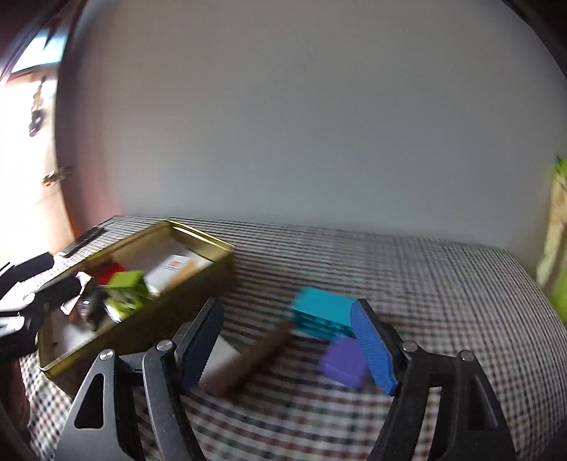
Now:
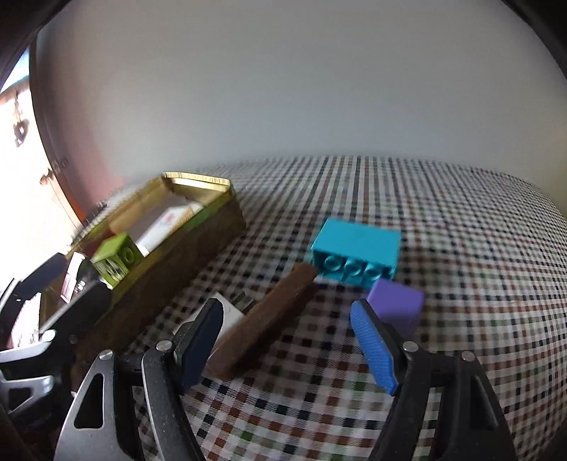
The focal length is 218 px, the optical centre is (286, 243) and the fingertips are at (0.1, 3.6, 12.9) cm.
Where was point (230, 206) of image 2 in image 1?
[228, 265]
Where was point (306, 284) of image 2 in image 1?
[285, 334]
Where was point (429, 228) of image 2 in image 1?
[391, 298]
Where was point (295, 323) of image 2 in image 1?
[275, 363]
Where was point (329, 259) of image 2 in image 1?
[305, 318]
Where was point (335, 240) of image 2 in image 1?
[311, 304]
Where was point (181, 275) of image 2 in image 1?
[183, 315]
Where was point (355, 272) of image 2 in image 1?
[325, 330]
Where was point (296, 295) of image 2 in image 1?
[278, 342]
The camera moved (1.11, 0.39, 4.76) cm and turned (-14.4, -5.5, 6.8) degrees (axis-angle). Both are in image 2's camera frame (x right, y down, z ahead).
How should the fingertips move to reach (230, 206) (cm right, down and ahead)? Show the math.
Same point in image 1: (228, 265)
Lens distortion: small
With the camera's turn undone = (228, 265) rotated by (14.4, 5.5, -6.8) degrees = (250, 215)
Disparity in x = 250 - 230 = 20 px
Pixels from centre = 250 - 286 = -36 px
Depth = (focal length * move right - pixels from centre * move ahead) / disparity = (218 * 1.11 - (-36) * 4.76) / 20 = (241.98 - (-171.36)) / 20 = 413.34 / 20 = 20.7 cm
Right of the camera ~ -5.5 cm
Down from the camera ~ -3.6 cm
Offset = (right, down, depth) - fingertips = (-5.5, -3.6, 20.7) - (0.1, 3.6, 12.9) = (-5.6, -7.2, 7.8) cm
Between the fingers? no
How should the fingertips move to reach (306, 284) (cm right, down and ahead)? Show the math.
Same point in image 1: (285, 334)
Lens distortion: too large to triangulate
Depth by eye ~ 14.2 cm
Right of the camera = (x - centre x) * depth / focal length = (306 - 286) * 14.2 / 218 = 1.3 cm
Down from the camera = (y - centre y) * depth / focal length = (284 - 243) * 14.2 / 218 = 2.7 cm
Offset = (right, down, depth) - fingertips = (1.3, 2.7, 14.2) - (0.1, 3.6, 12.9) = (1.2, -0.9, 1.3) cm
Between the fingers? maybe
